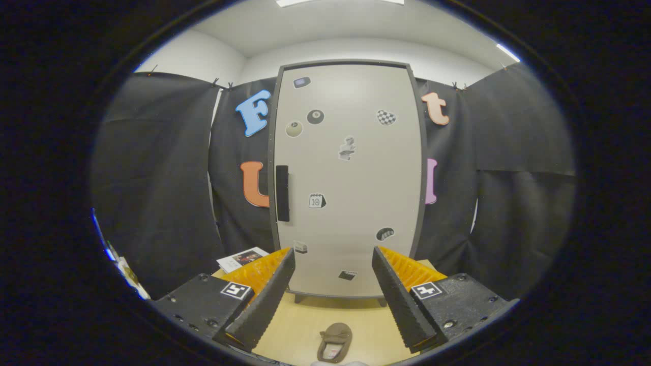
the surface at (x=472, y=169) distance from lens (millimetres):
869
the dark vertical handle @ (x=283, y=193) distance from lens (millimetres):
399
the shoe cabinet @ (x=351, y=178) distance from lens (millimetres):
382
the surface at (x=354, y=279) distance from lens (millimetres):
418
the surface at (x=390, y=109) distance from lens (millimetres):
350
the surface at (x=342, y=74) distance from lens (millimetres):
356
